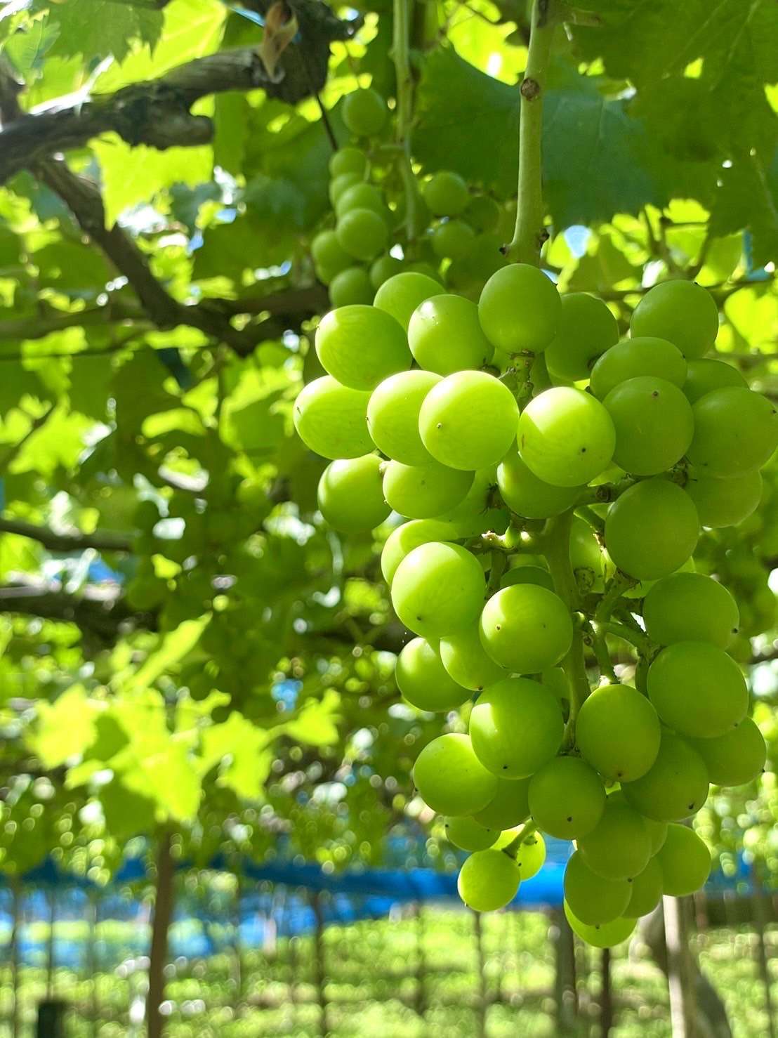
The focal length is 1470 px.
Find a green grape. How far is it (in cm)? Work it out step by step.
Location: (515, 727)
Endpoints: (506, 777), (525, 678)
Size in the image = √((525 - 506)² + (777 - 678)²) = 101 px
Real size ≈ 2.4 cm
Depth = focal length · real size / size in the image = 1470 · 2.4 / 101 = 34.9 cm
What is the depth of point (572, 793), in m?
0.34
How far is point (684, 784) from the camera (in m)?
0.35
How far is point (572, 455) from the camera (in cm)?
33.5
